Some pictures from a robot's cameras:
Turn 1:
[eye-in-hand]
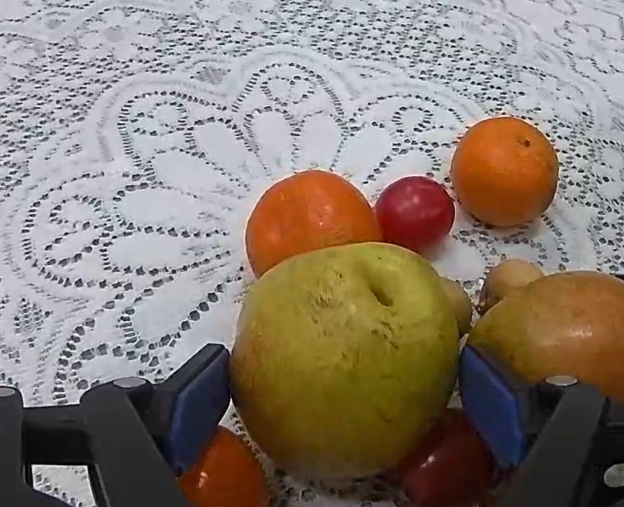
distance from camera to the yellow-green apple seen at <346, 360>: 5.0 inches
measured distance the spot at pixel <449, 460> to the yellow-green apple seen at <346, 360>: 2.3 inches
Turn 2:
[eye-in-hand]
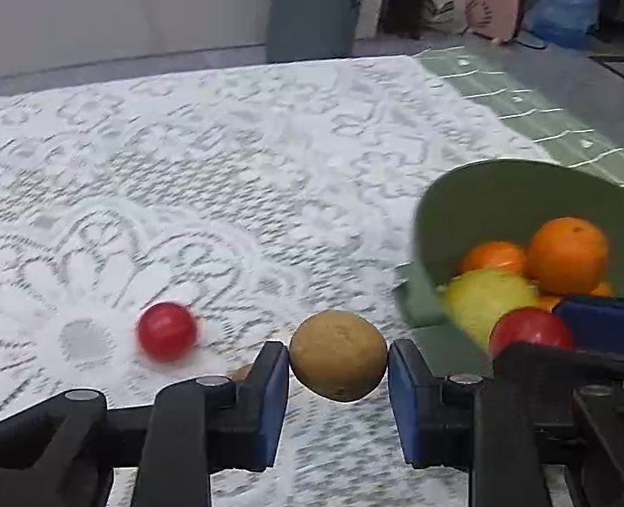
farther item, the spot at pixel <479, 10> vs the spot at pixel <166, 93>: the spot at pixel <479, 10>
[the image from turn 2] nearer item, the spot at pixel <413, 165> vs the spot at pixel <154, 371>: the spot at pixel <154, 371>
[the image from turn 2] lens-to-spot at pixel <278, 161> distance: 18.5 inches
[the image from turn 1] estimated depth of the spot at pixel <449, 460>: 6.3 inches
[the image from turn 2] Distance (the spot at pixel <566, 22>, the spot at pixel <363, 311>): 91.3 inches
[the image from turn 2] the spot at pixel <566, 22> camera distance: 86.3 inches
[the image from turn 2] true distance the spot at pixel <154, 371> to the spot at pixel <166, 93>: 12.6 inches
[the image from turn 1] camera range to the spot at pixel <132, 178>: 9.9 inches
